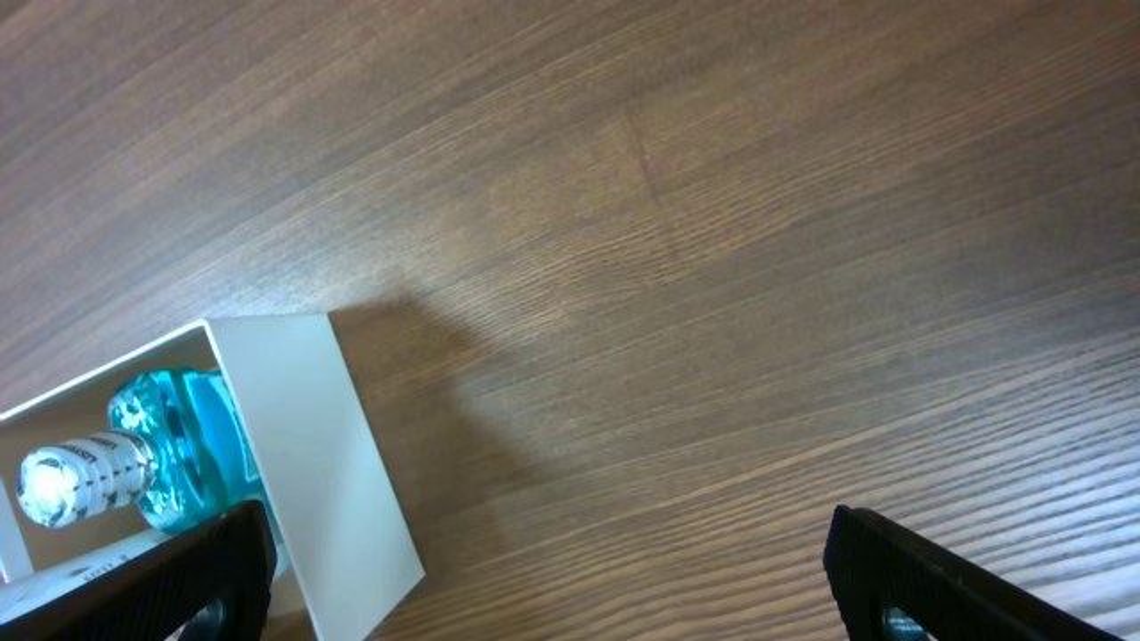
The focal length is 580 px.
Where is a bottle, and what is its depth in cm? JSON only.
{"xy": [168, 463], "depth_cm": 25.3}
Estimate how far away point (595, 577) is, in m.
0.352
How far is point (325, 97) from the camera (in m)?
0.379
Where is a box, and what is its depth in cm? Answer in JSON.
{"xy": [275, 353], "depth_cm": 32.0}
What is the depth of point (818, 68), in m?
0.315
